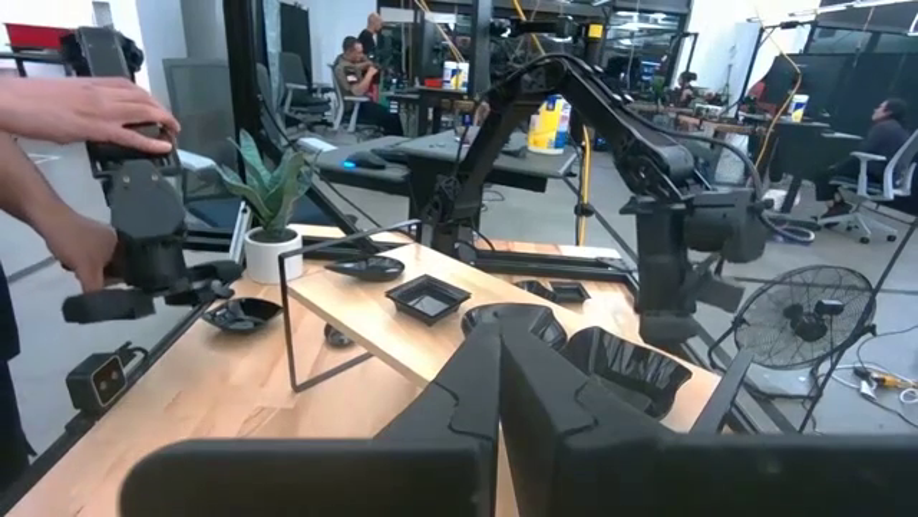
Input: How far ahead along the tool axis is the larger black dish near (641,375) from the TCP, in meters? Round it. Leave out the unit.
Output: 0.21
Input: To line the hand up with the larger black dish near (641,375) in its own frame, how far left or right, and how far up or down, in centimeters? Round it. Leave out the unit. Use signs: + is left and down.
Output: [-14, 15]
